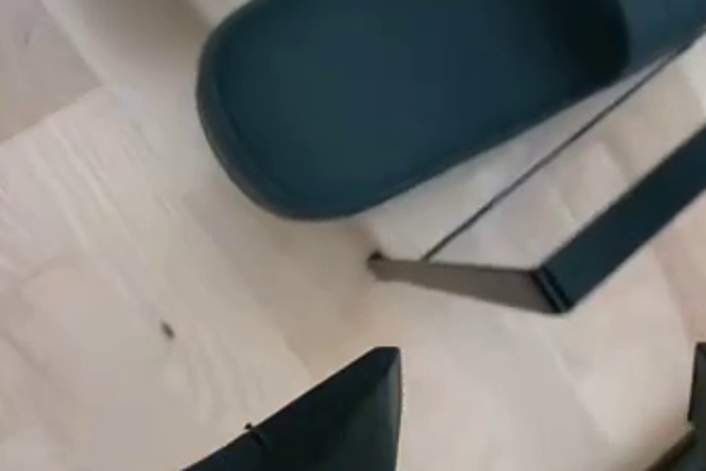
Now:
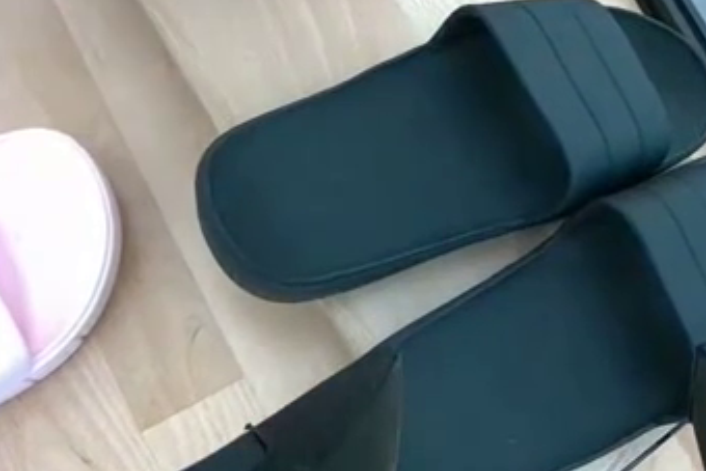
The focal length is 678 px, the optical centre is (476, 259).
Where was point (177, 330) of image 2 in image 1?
[4, 30]
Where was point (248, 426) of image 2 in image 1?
[115, 140]
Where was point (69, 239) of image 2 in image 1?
out of view
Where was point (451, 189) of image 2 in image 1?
out of view
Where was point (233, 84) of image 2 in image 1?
out of view
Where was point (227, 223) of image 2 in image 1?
out of view
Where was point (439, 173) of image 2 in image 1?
out of view
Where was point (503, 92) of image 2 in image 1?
out of view
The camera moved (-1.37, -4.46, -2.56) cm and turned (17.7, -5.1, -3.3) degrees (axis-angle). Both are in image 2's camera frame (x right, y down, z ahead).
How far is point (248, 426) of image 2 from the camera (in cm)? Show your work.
In image 1: (115, 140)
Lens distortion: small
With the camera's turn undone = (115, 140) rotated by (-17.7, 5.1, 3.3) degrees = (194, 334)
Disparity in y = 334 - 426 = -92 px
Pixels from centre = 334 - 259 = 75 px
Depth = (focal length · move down - pixels from centre · move ahead) / disparity = (678 · (-4.46) - 75 · (-2.56)) / (-92) = (-3023.88 - (-192)) / (-92) = -2831.88 / (-92) = 30.8 cm
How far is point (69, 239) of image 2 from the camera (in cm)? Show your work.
In image 1: out of view, so can't triangulate
Depth by eye ≈ 27.8 cm
